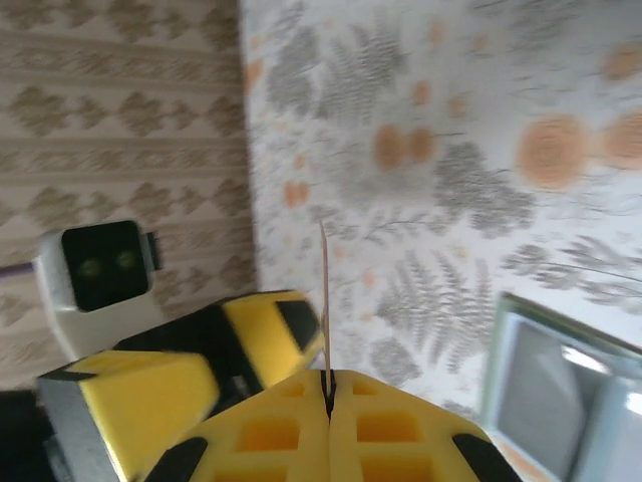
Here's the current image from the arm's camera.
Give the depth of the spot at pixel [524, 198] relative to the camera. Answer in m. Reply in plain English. Along the camera's viewing axis, the spot at pixel [524, 198] is 0.241 m out.
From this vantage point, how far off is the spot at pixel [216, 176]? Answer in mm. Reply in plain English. The z-distance from the camera to the spot at pixel [216, 176] is 690 mm.
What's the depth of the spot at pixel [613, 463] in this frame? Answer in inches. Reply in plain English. The z-distance from the camera to the spot at pixel [613, 463] is 8.2 in.
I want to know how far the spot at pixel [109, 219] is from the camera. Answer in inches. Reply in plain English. From the lens, the spot at pixel [109, 219] is about 24.1 in away.
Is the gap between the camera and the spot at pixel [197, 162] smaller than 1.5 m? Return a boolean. true
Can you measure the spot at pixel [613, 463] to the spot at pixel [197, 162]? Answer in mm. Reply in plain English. Between the spot at pixel [613, 463] and the spot at pixel [197, 162], the distance is 646 mm.
